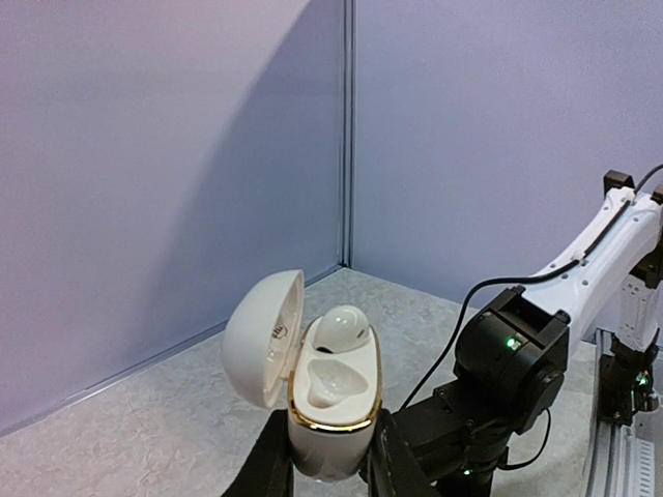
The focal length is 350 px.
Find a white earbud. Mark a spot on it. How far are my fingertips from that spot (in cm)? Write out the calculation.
Where the fingertips would meet: pixel (329, 425), depth ~ 9.3 cm
White earbud: pixel (344, 328), depth ~ 9.5 cm
Forward = object depth - fingertip depth = 9.5 - 9.3 = 0.2 cm
Right of the fingertips ~ 0.4 cm
Down from the fingertips ~ -2.9 cm
Distance = sqrt(forward**2 + right**2 + down**2) = sqrt(0.2**2 + 0.4**2 + (-2.9)**2) = 2.9 cm
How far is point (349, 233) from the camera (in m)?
1.05
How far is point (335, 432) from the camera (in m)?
0.07
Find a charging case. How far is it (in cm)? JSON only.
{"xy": [335, 388], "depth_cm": 7.9}
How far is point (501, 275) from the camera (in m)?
0.78
